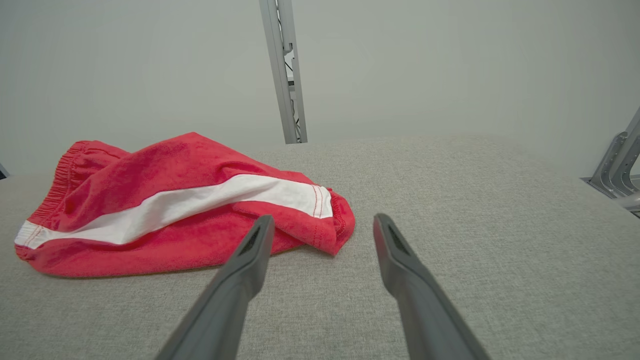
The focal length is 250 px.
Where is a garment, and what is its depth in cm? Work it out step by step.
Pixel: (150, 210)
Edge pixels: (177, 137), (187, 268)
Apparent size = sqrt((187 - 177)^2 + (268 - 137)^2) = 131 px
Actual size: about 11.4 cm
Distance from the camera = focal length * actual size / apparent size = 250 * 11.4 / 131 = 21.8 cm
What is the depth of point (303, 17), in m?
0.54
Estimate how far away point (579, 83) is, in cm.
59.6
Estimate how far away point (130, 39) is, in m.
0.56
